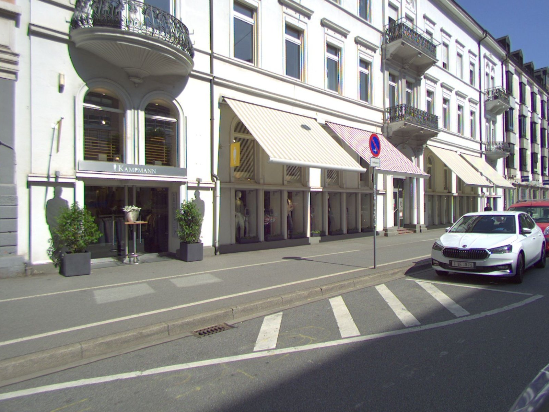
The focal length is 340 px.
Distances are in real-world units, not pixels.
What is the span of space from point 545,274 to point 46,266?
11.4 meters

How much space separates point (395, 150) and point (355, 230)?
13.1 feet

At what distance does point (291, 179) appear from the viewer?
13.9 metres

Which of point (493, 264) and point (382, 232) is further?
point (382, 232)

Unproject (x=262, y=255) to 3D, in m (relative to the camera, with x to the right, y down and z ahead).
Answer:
(-0.37, 1.50, 10.79)

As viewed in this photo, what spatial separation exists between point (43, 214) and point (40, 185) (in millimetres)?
657

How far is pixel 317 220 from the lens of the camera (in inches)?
586

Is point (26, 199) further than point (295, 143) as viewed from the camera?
No

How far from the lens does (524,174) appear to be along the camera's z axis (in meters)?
33.9

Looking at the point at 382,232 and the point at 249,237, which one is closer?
the point at 249,237

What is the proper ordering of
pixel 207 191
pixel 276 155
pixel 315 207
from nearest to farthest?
pixel 276 155, pixel 207 191, pixel 315 207

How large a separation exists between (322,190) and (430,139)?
10382mm

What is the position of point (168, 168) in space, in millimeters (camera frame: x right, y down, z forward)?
(-3058, -1043, 9844)

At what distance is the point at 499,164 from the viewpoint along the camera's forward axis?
94.9 ft

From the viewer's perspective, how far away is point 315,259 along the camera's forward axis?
980 centimetres

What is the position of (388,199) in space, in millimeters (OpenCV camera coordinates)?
(5843, -290, 17385)

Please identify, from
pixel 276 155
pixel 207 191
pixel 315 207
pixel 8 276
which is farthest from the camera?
pixel 315 207

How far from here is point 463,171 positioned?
1967 centimetres

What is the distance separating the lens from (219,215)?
1098 centimetres

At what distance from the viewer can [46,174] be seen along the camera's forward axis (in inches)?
313

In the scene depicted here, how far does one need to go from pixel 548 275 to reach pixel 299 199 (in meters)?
8.48

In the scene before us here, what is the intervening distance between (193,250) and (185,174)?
219cm

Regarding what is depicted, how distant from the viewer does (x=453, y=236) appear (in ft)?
25.3
